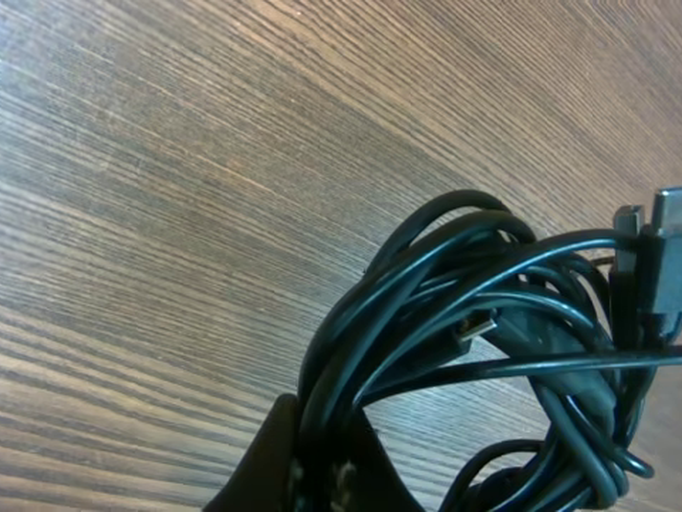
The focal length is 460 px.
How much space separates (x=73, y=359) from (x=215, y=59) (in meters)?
0.12

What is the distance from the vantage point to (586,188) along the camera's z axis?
10.09 inches

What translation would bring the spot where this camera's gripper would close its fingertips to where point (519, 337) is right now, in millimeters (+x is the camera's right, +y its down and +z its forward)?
(45, -16, 10)

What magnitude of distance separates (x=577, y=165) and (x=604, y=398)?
0.571 ft

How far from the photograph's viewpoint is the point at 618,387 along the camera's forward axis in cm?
11.5

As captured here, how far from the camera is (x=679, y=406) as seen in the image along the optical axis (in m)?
0.33

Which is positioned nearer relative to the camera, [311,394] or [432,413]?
[311,394]

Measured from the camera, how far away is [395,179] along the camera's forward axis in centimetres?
20.2

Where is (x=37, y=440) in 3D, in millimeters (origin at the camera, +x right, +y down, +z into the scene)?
(-106, 65, 155)

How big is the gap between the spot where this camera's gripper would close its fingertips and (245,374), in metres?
0.10

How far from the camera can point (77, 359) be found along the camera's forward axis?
0.514 ft

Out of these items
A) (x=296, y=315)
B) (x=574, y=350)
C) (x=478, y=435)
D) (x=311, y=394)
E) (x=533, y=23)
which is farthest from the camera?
(x=478, y=435)

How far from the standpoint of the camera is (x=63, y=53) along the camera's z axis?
0.14m

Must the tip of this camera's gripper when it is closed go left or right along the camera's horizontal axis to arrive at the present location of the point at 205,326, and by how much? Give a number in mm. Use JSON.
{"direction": "left", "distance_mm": 47}

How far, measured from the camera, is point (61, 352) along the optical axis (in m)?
0.15

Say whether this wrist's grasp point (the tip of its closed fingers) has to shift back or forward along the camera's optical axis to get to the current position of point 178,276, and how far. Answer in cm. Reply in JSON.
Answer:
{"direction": "forward", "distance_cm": 7.3}

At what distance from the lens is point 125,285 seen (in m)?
0.16

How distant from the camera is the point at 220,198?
170mm

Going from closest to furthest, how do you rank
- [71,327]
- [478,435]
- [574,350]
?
[574,350], [71,327], [478,435]

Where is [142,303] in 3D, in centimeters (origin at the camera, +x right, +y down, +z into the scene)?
(-7.2, 1.7, 16.4)

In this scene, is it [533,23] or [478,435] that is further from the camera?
[478,435]

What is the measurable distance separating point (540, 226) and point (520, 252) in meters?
0.16

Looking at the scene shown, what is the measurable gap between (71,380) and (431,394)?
0.16m

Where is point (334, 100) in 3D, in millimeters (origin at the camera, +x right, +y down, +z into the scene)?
(-3, -62, 184)

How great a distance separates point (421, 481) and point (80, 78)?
23.2 centimetres

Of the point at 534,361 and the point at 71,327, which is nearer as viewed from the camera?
the point at 534,361

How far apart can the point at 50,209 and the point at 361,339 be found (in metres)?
0.12
